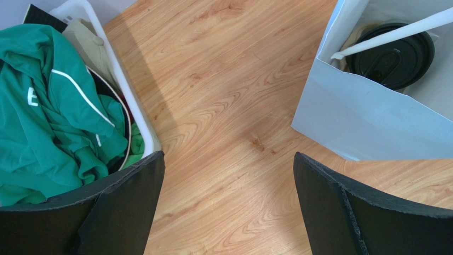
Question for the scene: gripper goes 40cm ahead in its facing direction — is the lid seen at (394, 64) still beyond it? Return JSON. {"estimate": false}
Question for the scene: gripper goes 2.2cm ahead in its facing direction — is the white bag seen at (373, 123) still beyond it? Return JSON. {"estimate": true}
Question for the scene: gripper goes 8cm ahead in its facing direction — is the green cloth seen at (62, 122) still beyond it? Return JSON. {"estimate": true}
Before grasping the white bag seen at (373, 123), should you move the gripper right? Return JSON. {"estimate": true}
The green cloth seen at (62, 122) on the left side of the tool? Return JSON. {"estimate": true}
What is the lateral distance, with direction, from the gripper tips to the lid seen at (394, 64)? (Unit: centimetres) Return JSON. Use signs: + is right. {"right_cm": 20.6}
